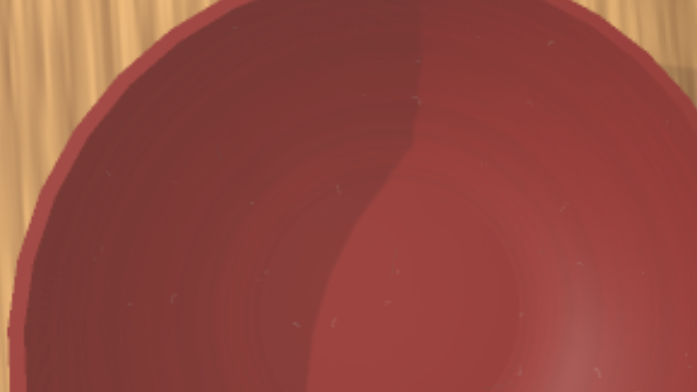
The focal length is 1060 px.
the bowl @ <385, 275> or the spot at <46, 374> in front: the spot at <46, 374>
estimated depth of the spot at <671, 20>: 278 millimeters
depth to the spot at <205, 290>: 264 millimeters
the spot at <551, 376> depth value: 268 millimeters
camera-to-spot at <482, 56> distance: 248 millimeters
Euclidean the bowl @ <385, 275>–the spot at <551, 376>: 49 millimeters
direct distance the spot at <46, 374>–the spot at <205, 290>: 48 millimeters
